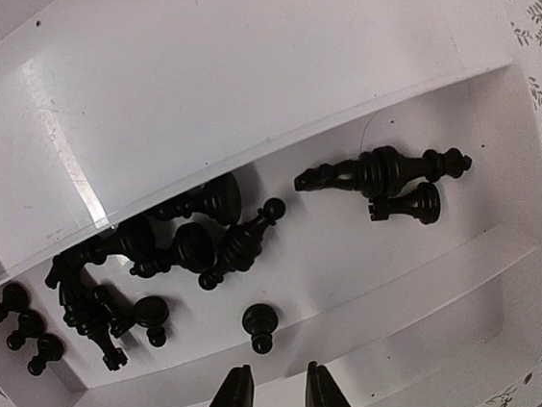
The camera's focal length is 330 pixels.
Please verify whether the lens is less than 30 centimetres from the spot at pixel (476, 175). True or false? true
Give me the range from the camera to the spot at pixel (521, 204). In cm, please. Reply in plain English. The distance between the lens and the spot at pixel (521, 204) is 12.0 centimetres.
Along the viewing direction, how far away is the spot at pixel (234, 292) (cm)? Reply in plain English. The range from the camera to the spot at pixel (234, 292) is 13.6 centimetres.
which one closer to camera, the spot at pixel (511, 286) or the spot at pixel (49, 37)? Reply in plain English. Of the spot at pixel (511, 286) and the spot at pixel (49, 37), the shallower in depth is the spot at pixel (49, 37).
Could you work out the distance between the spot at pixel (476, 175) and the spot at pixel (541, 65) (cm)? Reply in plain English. distance from the spot at pixel (476, 175) to the spot at pixel (541, 65) is roughly 8.2 centimetres
